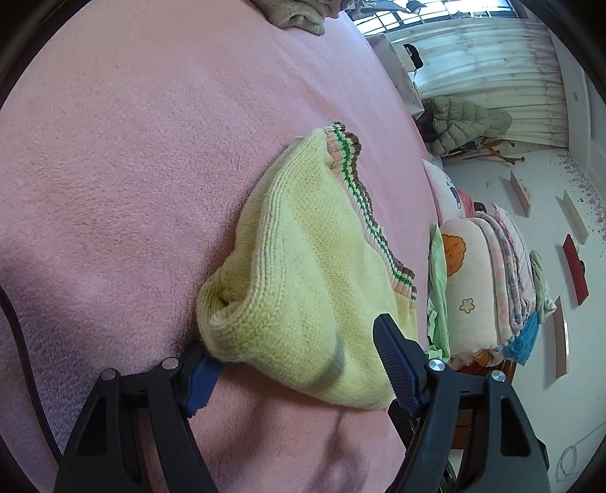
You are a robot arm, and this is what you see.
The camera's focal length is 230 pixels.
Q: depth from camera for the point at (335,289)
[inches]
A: It's about 5.2 in away.
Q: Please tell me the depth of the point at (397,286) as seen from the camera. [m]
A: The camera is 0.258 m from the point at (397,286).
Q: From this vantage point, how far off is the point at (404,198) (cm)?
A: Looks like 49.1 cm.
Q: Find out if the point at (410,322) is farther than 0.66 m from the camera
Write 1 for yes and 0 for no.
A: 0
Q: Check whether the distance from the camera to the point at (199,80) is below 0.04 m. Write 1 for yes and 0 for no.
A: 0
